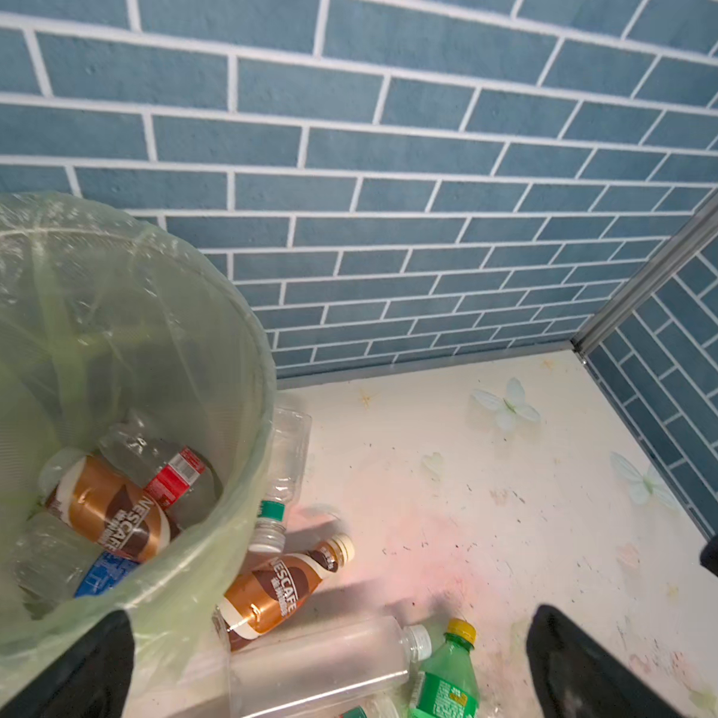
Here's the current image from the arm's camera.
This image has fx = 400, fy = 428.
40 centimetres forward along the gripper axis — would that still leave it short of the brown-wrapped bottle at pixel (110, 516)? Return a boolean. false
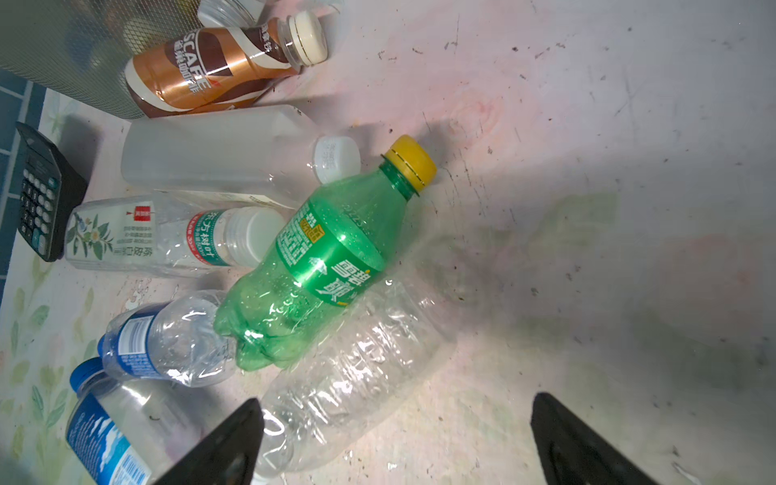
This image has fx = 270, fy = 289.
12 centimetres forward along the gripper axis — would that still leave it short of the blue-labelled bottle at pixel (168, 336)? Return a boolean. false
